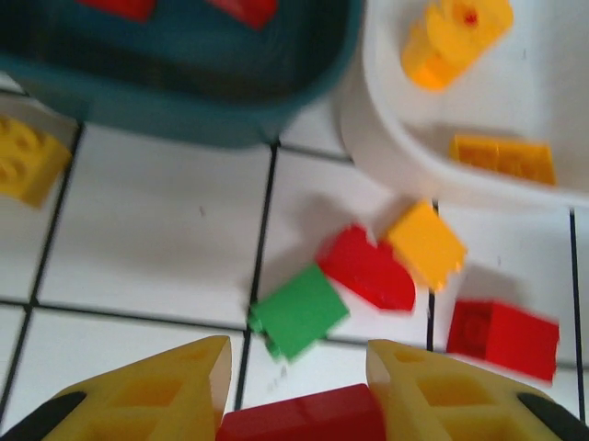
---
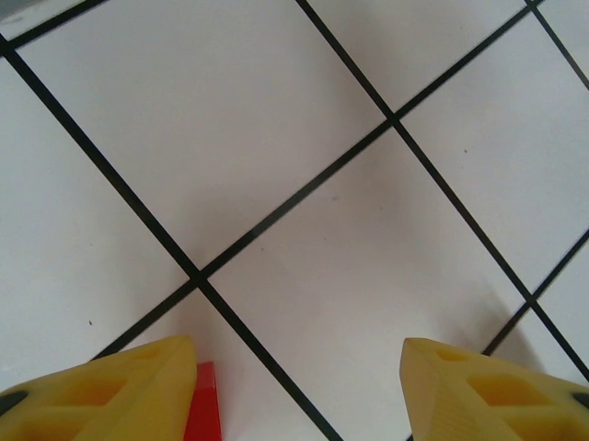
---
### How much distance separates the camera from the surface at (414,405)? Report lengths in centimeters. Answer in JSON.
{"result_cm": 8.6}

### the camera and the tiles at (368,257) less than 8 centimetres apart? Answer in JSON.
{"result": false}

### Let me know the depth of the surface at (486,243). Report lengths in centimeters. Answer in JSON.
{"result_cm": 15.5}

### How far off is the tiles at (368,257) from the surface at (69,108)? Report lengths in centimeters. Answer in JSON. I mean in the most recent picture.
{"result_cm": 11.9}

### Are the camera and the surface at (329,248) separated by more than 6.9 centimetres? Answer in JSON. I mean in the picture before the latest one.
{"result": true}

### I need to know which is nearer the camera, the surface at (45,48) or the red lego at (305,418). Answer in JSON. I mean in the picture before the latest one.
{"result": "red lego at (305,418)"}

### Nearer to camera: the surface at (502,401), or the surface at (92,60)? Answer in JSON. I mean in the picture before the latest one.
{"result": "surface at (502,401)"}

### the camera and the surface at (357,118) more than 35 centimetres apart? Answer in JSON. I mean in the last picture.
{"result": false}

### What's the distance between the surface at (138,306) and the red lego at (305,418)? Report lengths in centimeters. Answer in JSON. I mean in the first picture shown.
{"result_cm": 11.9}

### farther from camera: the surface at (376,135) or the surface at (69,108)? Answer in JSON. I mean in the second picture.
{"result": "surface at (376,135)"}

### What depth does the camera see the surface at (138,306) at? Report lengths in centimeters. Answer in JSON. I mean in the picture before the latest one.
{"result_cm": 17.3}

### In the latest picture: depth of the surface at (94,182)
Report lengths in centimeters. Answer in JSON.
{"result_cm": 12.2}

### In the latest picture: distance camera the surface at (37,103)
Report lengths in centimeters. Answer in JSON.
{"result_cm": 12.1}

